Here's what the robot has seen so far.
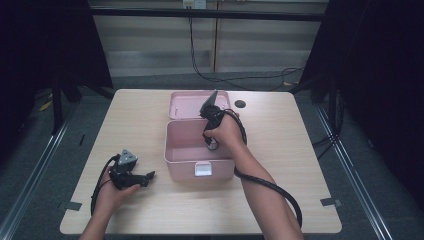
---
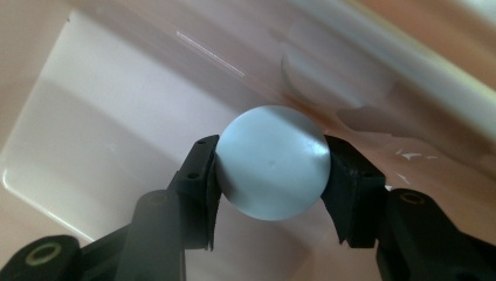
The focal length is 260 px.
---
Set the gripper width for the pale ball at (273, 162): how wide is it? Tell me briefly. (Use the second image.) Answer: The physical width of the pale ball at (273, 162) comes out to 0.039 m.
